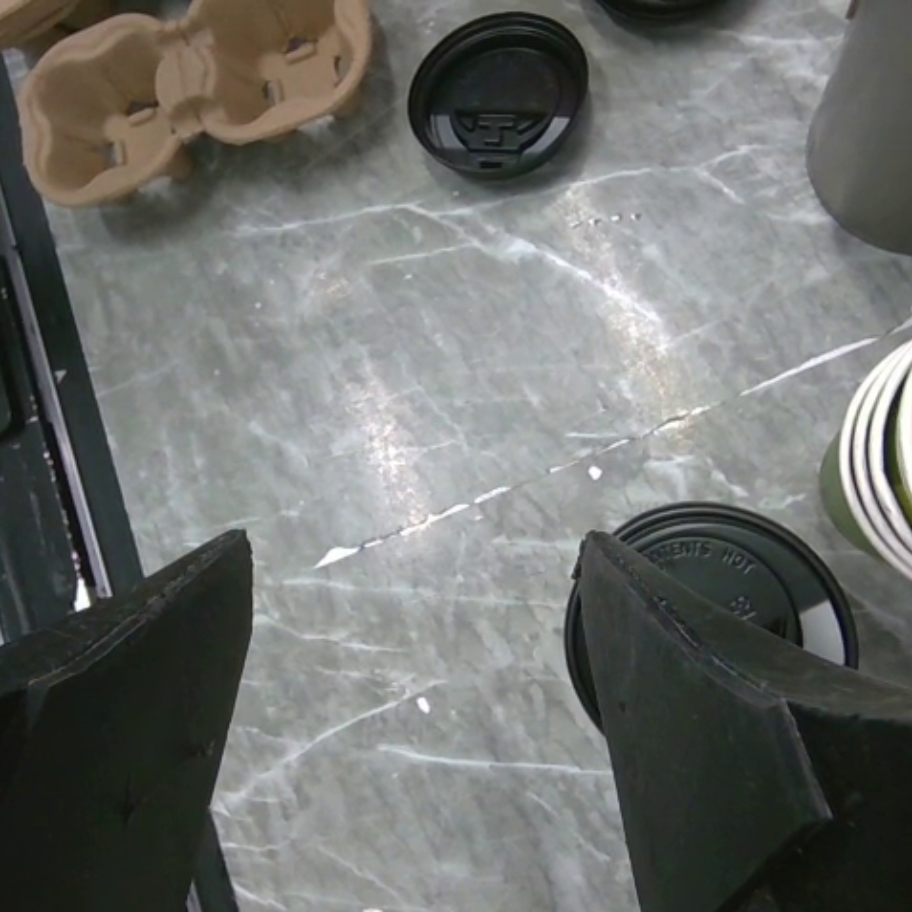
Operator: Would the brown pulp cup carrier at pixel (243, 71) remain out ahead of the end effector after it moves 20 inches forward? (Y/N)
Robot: N
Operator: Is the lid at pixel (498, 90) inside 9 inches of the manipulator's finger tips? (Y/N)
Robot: N
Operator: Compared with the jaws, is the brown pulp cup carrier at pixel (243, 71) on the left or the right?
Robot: left
